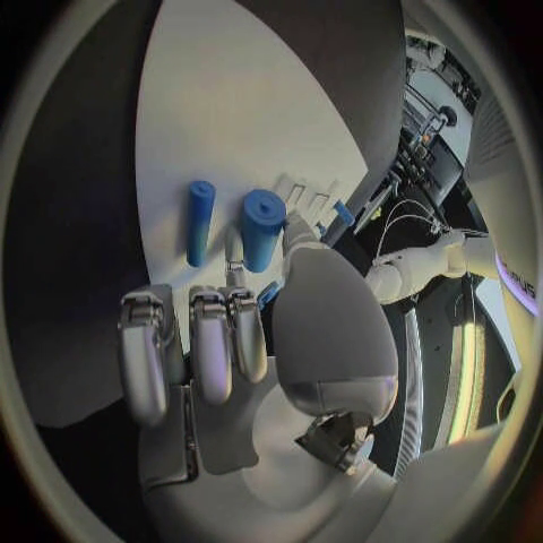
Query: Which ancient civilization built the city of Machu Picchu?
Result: The Inca civilization built Machu Picchu.
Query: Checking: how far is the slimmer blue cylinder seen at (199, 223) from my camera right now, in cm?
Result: approx. 7.9 centimetres
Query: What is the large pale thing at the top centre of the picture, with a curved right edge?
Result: A white tabletop or flat surface
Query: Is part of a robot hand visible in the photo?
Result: Yes
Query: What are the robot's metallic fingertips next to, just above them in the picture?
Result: Blue cylinders
